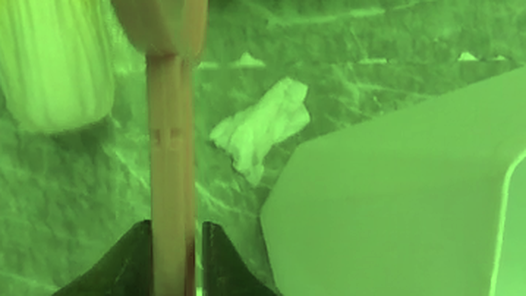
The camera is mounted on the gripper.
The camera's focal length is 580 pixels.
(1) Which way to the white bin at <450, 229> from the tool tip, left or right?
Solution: Right, as far as I can tell.
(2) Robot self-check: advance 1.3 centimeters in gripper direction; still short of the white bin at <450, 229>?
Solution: Yes
